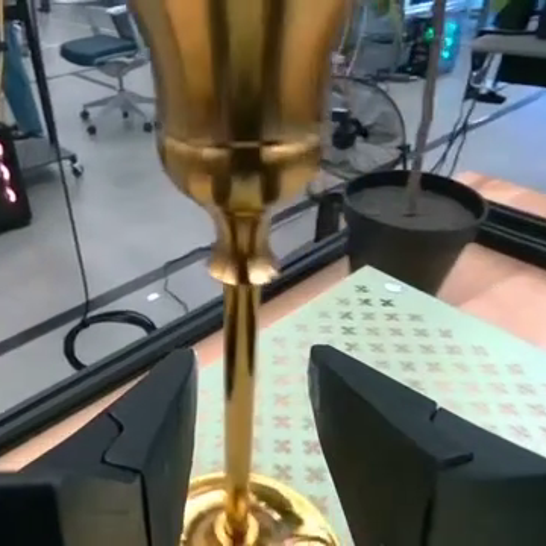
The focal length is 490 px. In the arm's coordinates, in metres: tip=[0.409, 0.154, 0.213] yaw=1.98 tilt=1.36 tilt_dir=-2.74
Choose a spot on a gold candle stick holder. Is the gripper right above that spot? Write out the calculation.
Gold candle stick holder: pixel (240, 50)
Where the gripper would land: (236, 519)
Gap right in the image ~ -0.006 m
Gap up in the image ~ -0.015 m (as if seen from straight overhead; perspective puts the point's pixel above the landing spot)
Image right, in the arm's axes = (cos(yaw), sin(yaw)) = (cos(1.98), sin(1.98)) = (-0.398, 0.917)
Image up, in the arm's axes = (-sin(yaw), cos(yaw)) = (-0.917, -0.398)
Move = gap right * image right + gap up * image up = -0.006 * (-0.398, 0.917) + (-0.015) * (-0.917, -0.398) = (0.016, 0.000) m
Target = tip + move = (0.409, 0.154) + (0.016, 0.000) = (0.425, 0.154) m
Length of the move = sqrt(0.016**2 + 0.000**2) = 0.016 m
Lined up (within 0.02 m)? 0.016 < 0.02, so yes
